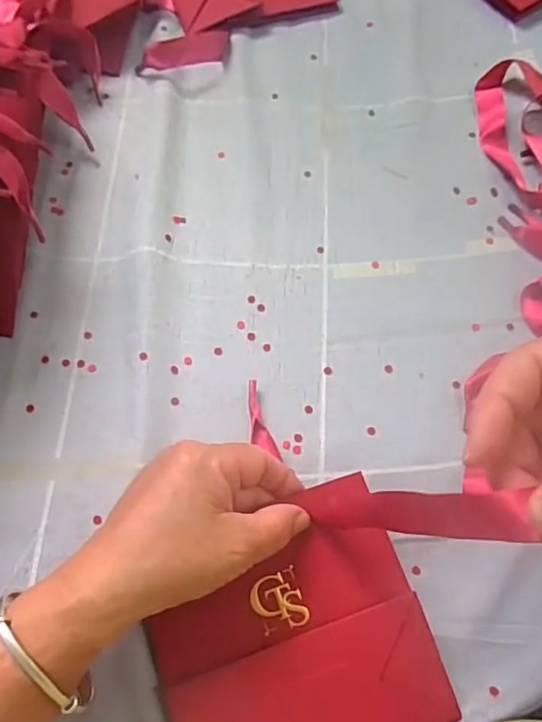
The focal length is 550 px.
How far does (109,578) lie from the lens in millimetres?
223

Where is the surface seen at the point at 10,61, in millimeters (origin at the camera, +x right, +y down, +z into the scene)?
(-169, -190, 386)

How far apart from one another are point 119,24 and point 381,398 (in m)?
0.416

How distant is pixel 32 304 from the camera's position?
0.383 m

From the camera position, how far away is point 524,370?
0.637 ft

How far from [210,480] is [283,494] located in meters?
0.056

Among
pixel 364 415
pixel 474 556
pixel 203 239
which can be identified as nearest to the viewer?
pixel 474 556

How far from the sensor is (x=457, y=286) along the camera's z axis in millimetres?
396

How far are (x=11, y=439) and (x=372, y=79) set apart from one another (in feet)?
1.334

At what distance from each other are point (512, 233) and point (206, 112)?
0.258m

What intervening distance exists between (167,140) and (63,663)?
381 mm

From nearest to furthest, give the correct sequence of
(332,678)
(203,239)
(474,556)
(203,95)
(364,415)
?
1. (332,678)
2. (474,556)
3. (364,415)
4. (203,239)
5. (203,95)

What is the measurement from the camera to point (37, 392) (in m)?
0.351

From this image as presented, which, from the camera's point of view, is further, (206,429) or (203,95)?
(203,95)

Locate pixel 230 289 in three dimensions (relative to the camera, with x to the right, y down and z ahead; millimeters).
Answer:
(-28, -47, 390)

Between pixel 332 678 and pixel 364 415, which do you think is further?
pixel 364 415

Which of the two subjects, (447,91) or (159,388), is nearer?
(159,388)

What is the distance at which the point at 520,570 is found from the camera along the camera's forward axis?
0.989ft

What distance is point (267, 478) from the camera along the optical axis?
289 mm

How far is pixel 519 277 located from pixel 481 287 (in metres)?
0.028

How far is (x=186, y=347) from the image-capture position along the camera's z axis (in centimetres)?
36.6

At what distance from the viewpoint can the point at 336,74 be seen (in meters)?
0.499

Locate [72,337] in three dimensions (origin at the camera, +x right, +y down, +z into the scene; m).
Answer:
(-0.132, -0.014, 0.372)
